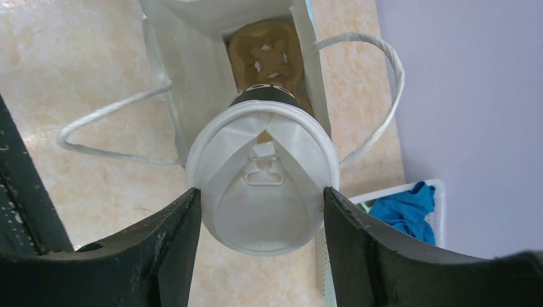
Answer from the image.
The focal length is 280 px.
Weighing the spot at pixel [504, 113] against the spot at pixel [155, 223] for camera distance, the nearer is the spot at pixel [155, 223].
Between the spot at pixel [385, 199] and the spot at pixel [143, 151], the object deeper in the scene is the spot at pixel [385, 199].
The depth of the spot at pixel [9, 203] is 12.9 inches.
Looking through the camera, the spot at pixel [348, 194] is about 24.6 inches away.
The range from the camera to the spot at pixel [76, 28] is 13.9 inches.
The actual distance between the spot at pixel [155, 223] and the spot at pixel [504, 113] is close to 25.4 inches.
